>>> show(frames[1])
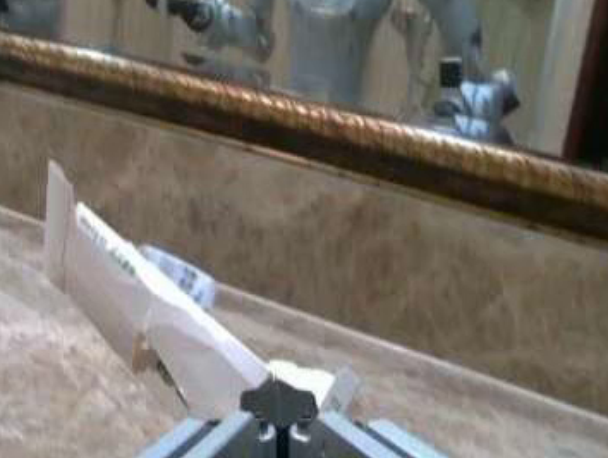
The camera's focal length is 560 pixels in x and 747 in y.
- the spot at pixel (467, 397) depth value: 56.0 cm
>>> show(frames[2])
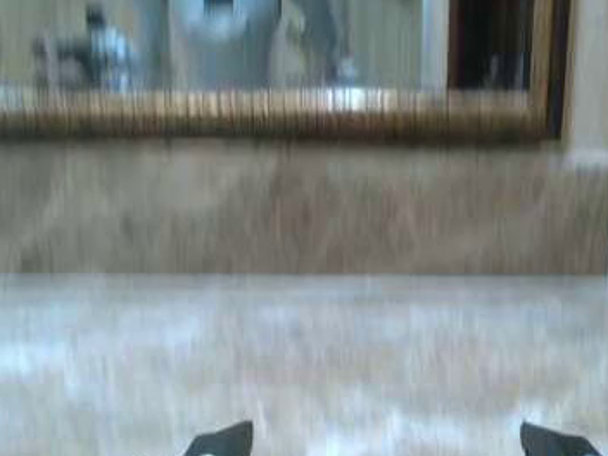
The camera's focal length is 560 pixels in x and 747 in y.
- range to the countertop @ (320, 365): 51.6 cm
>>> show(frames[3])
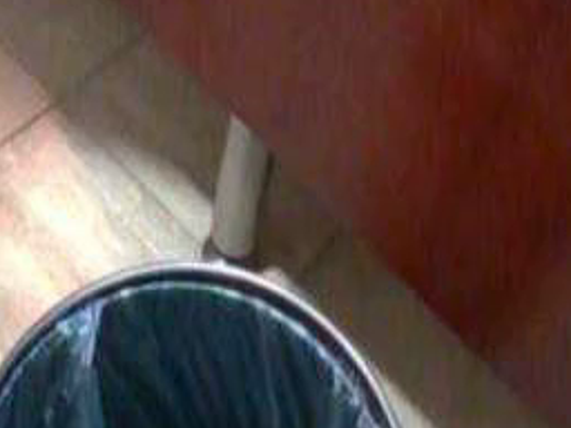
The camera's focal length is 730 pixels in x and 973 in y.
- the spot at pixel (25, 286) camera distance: 74.0 cm
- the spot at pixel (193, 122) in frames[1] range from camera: 63.6 cm
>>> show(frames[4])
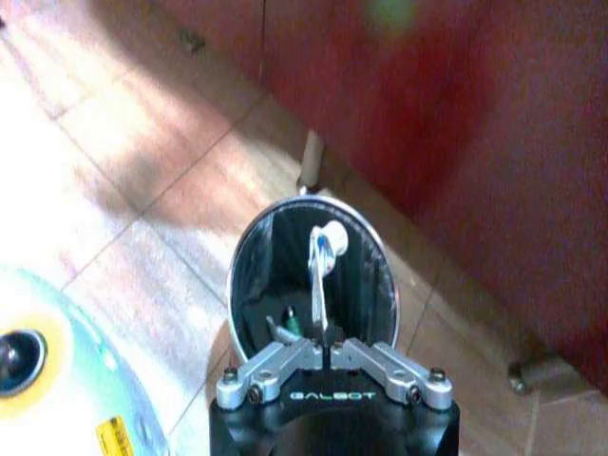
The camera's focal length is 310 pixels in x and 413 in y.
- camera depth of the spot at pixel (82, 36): 91.6 cm
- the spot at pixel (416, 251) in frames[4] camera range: 78.8 cm
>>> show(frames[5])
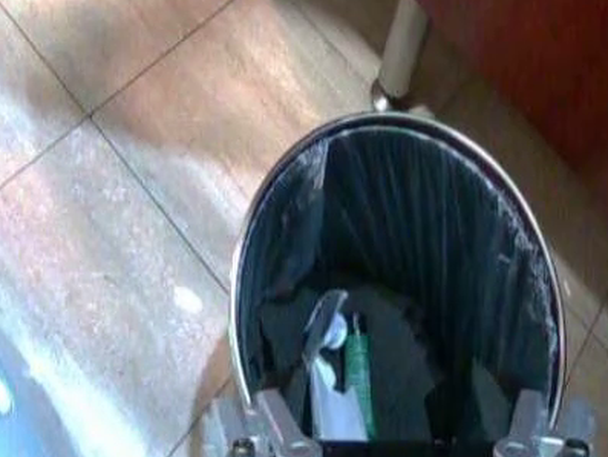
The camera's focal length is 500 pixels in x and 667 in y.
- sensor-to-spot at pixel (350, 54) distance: 77.2 cm
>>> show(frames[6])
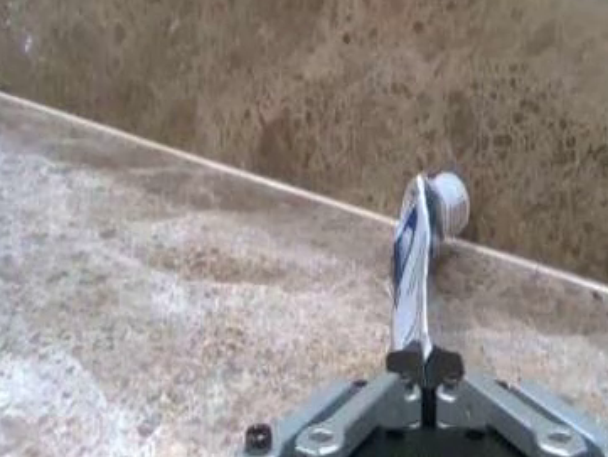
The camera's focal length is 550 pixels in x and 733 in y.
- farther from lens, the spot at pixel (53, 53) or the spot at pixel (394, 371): The spot at pixel (53, 53)
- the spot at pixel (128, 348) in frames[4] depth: 61.9 cm
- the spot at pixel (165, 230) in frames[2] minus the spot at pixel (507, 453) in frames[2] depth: 33.9 cm
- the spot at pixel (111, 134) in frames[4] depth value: 80.6 cm
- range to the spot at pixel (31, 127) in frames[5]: 68.8 cm
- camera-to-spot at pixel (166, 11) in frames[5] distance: 76.9 cm
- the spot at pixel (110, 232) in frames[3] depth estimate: 79.3 cm
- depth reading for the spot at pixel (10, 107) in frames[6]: 49.0 cm
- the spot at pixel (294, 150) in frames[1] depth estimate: 61.6 cm
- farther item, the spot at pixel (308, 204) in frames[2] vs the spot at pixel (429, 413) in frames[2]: The spot at pixel (308, 204) in frames[2]
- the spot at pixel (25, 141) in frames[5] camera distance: 68.1 cm
